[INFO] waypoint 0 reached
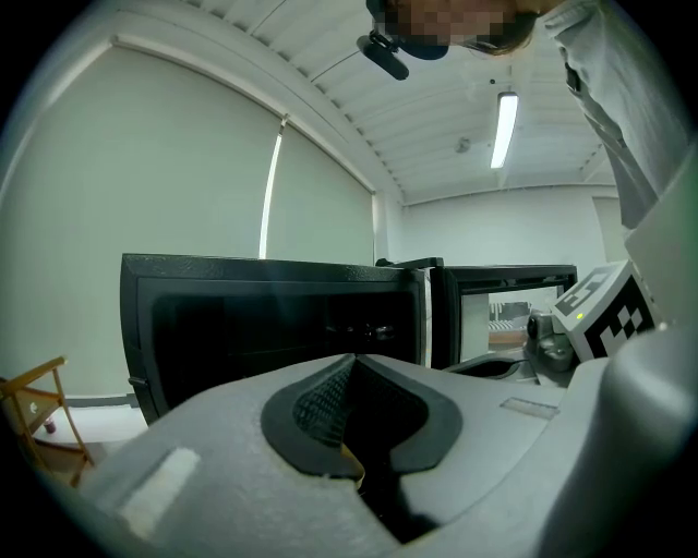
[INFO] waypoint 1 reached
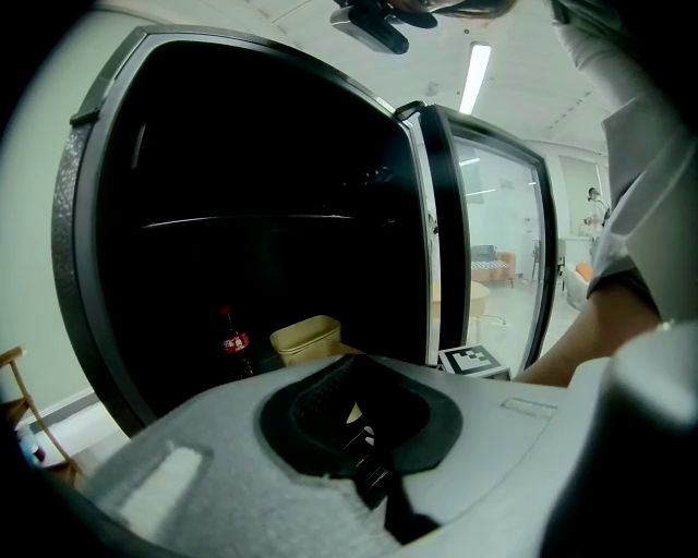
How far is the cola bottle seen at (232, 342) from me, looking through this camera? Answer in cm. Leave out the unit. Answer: 27
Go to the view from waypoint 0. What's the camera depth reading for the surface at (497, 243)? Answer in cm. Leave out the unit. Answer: 234
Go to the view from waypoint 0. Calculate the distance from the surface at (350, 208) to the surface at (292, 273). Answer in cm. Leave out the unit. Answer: 211
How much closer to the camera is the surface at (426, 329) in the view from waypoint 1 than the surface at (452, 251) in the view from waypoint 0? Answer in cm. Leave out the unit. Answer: 252
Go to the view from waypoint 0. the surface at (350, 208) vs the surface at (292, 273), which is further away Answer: surface at (350, 208)
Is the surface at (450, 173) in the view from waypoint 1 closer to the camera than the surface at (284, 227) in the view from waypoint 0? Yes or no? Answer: yes
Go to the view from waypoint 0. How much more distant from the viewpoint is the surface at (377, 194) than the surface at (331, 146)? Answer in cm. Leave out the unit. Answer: 102
